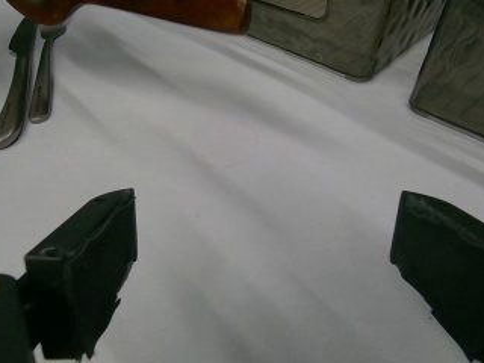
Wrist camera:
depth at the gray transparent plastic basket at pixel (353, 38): 0.201 m
